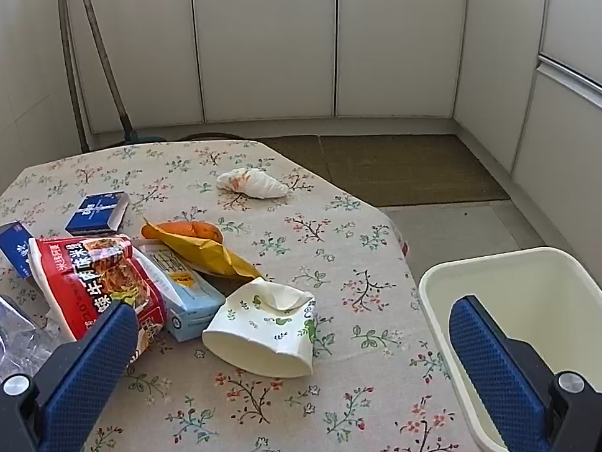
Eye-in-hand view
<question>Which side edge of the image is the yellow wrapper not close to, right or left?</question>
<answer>Right.</answer>
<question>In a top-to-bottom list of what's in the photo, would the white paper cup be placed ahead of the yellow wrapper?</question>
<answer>No.</answer>
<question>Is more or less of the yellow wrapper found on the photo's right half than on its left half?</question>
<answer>Less.</answer>
